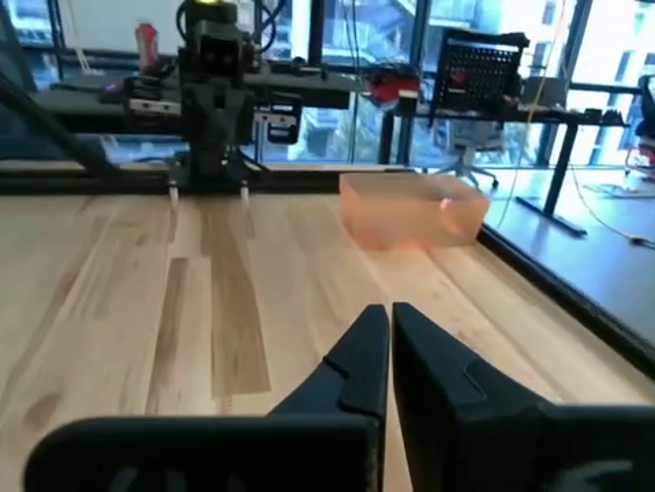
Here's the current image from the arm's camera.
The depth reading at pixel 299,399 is 0.06 m.
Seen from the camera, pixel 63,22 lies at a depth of 2.73 m.
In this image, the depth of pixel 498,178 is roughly 3.82 m.
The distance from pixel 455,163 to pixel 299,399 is 3.87 m.
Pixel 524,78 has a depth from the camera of 2.49 m.
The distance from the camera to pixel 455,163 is 3.70 m.
